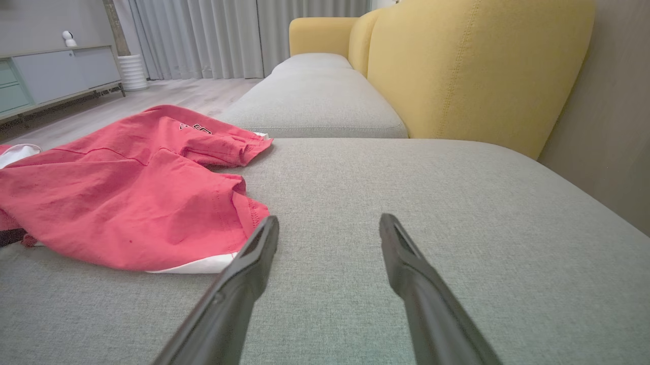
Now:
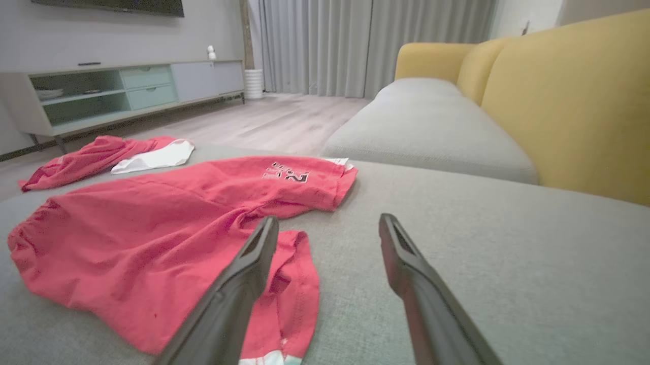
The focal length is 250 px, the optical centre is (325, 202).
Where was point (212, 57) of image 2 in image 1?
[71, 44]
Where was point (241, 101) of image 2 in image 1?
[121, 94]
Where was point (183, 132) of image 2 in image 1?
[48, 139]
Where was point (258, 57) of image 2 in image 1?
[132, 40]
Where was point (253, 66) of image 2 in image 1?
[127, 51]
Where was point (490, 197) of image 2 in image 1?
[350, 153]
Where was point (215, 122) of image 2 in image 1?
[89, 122]
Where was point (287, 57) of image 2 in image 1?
[168, 38]
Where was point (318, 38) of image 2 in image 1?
[201, 15]
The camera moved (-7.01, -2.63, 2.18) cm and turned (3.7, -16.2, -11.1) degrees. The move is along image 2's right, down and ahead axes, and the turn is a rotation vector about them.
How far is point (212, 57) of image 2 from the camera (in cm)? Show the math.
Same point in image 1: (71, 44)
Lens distortion: too large to triangulate
Depth ~ 284.4 cm
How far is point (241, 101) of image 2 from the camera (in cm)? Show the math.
Same point in image 1: (121, 94)
Lens distortion: small
Without the rotation = (121, 94) rotated by (-3.7, 16.2, 11.1) degrees = (240, 102)
Shift in x = 240 - 241 = -1 px, too small to triangulate
Depth ~ 333.3 cm
